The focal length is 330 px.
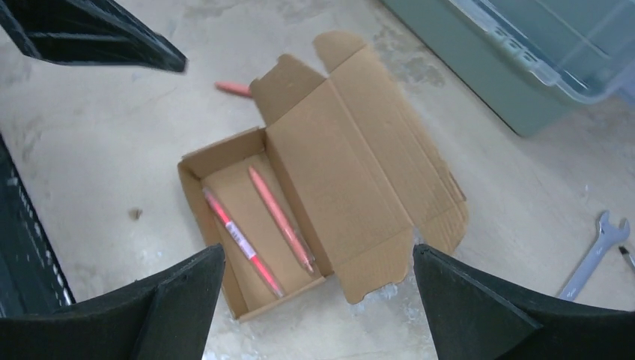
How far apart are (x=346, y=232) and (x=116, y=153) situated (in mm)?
313

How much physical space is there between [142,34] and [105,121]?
0.30m

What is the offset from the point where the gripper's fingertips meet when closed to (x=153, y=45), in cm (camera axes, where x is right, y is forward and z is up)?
(-10.1, 4.6, 11.0)

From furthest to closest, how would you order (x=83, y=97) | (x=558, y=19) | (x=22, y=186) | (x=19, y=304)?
(x=83, y=97) → (x=22, y=186) → (x=19, y=304) → (x=558, y=19)

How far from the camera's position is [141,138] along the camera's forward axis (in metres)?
0.42

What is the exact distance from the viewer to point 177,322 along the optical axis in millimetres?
97

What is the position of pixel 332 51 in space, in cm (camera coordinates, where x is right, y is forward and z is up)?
(0.9, 32.5, 13.3)

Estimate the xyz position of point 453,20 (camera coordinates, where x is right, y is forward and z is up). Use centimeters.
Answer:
(15.6, 38.7, 19.7)

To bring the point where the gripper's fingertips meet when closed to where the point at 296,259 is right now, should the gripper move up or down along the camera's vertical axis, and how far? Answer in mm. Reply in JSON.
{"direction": "down", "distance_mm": 58}

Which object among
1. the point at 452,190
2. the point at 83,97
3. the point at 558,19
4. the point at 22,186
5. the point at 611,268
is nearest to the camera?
the point at 452,190

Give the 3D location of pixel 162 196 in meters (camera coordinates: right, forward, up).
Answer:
(-0.194, 0.390, -0.015)

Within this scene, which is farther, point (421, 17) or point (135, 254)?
point (421, 17)

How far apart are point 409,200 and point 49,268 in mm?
395

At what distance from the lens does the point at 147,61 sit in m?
0.20

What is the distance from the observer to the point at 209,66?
45.5 cm

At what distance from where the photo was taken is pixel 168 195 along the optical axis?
39.0 cm

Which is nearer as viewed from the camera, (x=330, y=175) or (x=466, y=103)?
(x=330, y=175)

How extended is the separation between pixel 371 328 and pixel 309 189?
6.33 inches

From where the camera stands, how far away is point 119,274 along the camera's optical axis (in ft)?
1.18

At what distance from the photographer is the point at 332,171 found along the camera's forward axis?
32.0cm

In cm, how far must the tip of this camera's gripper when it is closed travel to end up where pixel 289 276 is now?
22.5

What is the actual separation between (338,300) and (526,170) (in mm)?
283

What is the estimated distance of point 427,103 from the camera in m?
0.44

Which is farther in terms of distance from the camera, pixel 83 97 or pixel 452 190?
pixel 83 97

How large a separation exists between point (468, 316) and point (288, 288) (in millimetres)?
282

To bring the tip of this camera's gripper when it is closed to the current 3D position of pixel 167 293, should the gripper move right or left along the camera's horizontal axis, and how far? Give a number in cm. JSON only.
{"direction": "left", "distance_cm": 4.2}

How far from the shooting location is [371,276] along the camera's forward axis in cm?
27.1
